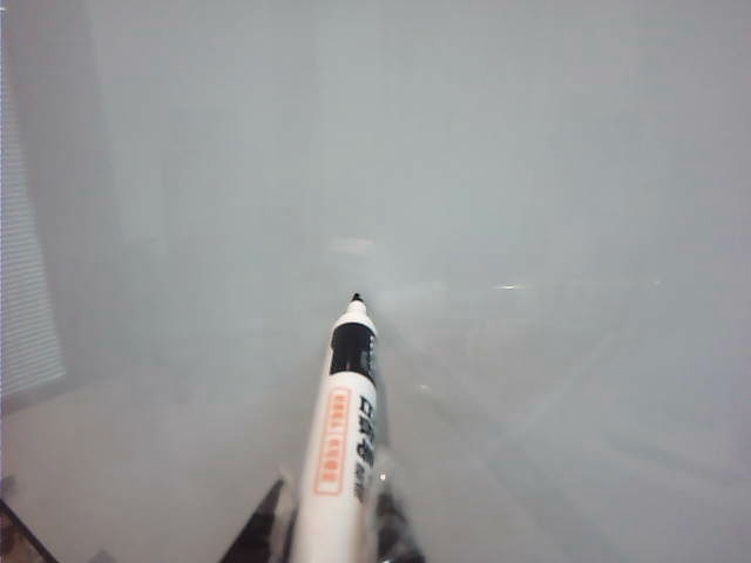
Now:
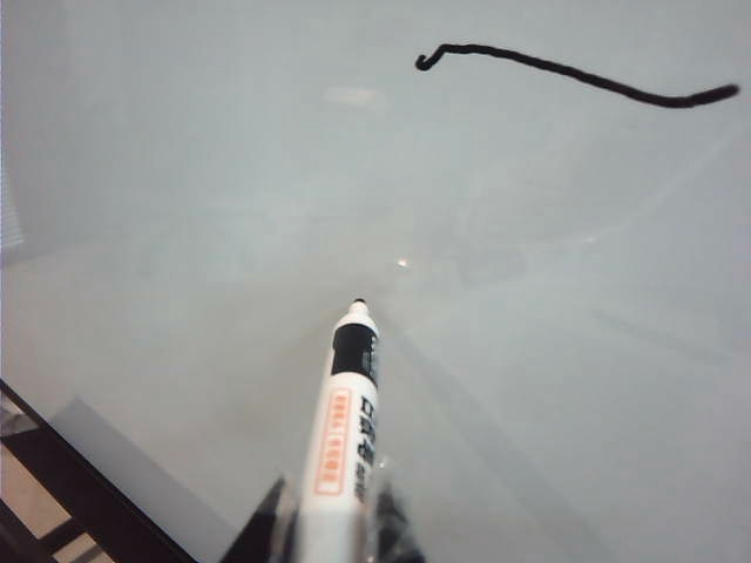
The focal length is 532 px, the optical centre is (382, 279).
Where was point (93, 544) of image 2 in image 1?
out of view
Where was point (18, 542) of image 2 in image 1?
out of view
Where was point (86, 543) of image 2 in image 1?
out of view
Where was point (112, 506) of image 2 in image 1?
out of view
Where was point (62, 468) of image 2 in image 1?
out of view
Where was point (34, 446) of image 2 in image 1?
out of view
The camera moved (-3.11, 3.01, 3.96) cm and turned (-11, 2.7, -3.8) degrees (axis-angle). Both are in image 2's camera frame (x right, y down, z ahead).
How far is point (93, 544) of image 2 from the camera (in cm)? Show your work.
In image 1: out of view, so can't triangulate
Estimated depth ≈ 43.1 cm
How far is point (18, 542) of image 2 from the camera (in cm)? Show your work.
In image 1: out of view, so can't triangulate
Estimated depth ≈ 42.4 cm
